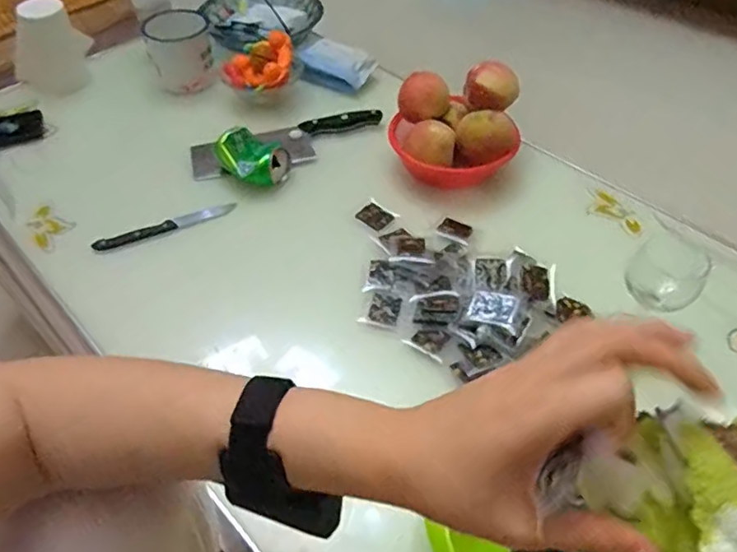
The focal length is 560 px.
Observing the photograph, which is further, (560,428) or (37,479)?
(37,479)

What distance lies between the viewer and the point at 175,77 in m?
0.94

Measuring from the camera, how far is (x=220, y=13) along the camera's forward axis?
1.09 m

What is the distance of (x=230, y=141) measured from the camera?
789 mm

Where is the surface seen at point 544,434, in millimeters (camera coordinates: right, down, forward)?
(77, 69, 247)

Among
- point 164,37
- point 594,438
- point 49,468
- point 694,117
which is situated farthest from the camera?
point 694,117

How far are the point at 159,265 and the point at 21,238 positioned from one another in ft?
0.62

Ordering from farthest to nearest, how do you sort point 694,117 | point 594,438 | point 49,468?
point 694,117 > point 49,468 > point 594,438

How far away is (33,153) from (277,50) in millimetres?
429

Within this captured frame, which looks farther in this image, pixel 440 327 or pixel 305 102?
pixel 305 102

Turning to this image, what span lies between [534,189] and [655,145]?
6.256 feet

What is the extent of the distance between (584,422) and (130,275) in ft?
2.15

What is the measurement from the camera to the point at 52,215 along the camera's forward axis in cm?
75.7

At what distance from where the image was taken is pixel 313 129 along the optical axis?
2.875ft

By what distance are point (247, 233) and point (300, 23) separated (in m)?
0.53

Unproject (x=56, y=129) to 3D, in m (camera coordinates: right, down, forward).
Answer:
(-0.504, -0.237, 0.881)

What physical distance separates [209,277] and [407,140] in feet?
1.11

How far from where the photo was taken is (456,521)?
266 millimetres

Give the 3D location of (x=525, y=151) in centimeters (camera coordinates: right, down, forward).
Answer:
(22.8, -18.2, 82.3)

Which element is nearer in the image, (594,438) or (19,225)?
(594,438)

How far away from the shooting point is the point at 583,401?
9.66 inches

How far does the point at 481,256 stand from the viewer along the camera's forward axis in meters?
0.68

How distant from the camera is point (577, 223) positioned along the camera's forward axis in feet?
2.59
